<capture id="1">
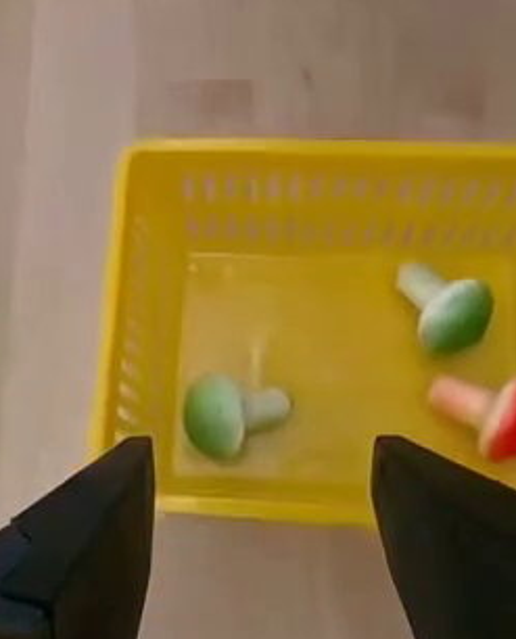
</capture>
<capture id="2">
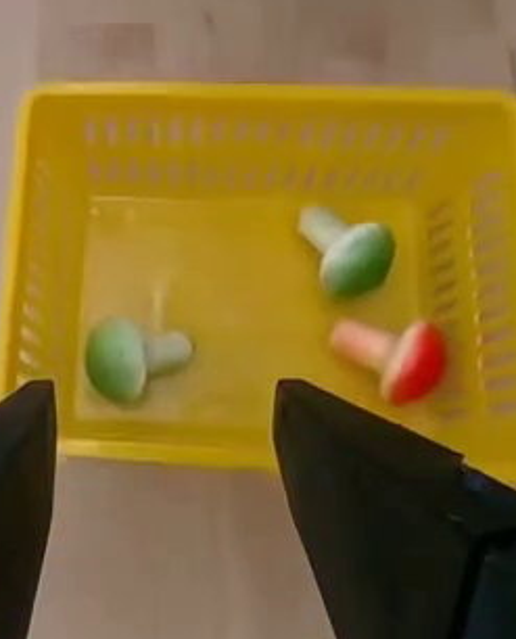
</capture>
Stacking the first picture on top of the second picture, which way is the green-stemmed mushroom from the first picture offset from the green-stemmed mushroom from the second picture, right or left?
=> right
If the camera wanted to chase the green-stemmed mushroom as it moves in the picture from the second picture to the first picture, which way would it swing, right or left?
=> right
